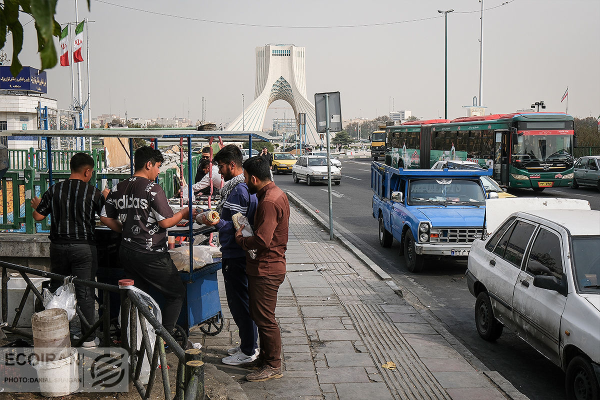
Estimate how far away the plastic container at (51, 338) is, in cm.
397.9
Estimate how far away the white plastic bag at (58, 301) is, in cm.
475.8
